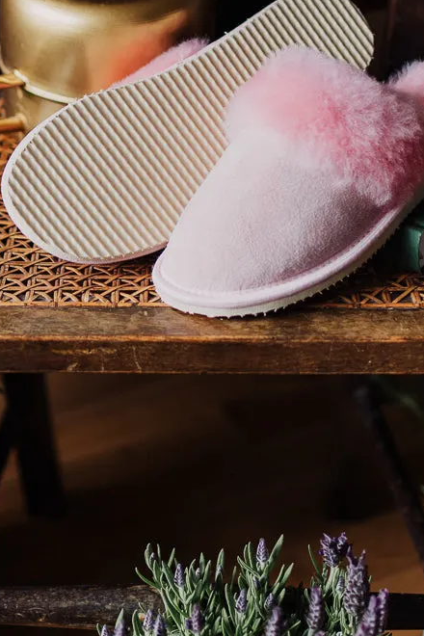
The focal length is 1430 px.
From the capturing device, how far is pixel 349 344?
2.59 feet

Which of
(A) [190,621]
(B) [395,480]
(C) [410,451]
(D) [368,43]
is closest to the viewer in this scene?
(A) [190,621]

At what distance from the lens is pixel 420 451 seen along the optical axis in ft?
4.75

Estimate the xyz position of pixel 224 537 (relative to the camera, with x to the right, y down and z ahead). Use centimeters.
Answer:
(1, 20, 131)

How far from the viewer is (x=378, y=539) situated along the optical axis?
1.32 m

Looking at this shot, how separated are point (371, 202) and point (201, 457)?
0.66 m

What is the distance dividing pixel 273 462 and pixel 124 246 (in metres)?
0.62

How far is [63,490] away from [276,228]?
635mm

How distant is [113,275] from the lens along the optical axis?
851 millimetres

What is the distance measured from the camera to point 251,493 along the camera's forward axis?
54.3 inches

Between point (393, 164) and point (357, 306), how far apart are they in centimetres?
8

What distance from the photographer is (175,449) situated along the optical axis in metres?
1.44

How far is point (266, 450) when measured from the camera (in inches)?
56.9

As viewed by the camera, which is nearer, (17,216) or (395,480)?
(17,216)

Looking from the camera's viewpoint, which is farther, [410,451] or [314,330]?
[410,451]

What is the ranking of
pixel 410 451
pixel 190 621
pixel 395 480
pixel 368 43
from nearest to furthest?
pixel 190 621 < pixel 368 43 < pixel 395 480 < pixel 410 451

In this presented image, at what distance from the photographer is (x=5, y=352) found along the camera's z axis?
796 mm

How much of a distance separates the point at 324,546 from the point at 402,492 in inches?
12.9

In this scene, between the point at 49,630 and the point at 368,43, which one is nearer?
the point at 368,43

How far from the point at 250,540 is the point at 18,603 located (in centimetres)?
44

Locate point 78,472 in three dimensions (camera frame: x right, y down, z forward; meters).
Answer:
(-0.13, 0.15, 1.41)

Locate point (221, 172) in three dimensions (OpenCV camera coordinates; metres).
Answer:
(0.01, -0.08, 0.82)

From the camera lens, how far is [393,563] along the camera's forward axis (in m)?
1.29
